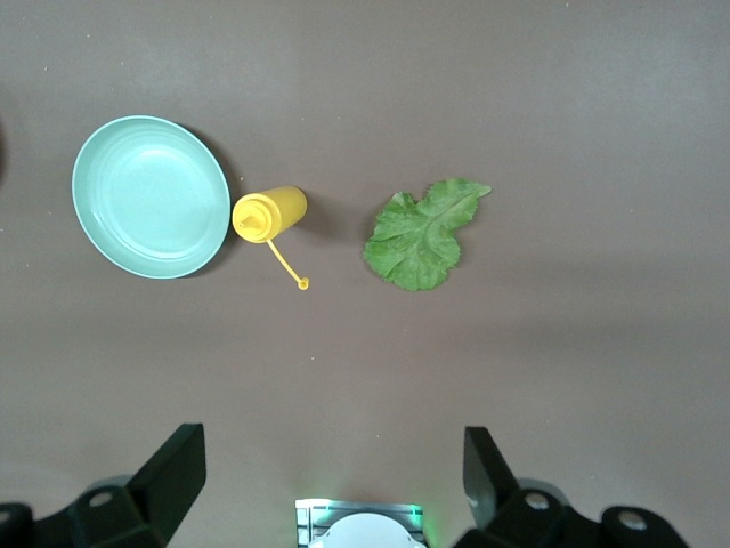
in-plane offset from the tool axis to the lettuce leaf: right: 8 cm; up: 7 cm
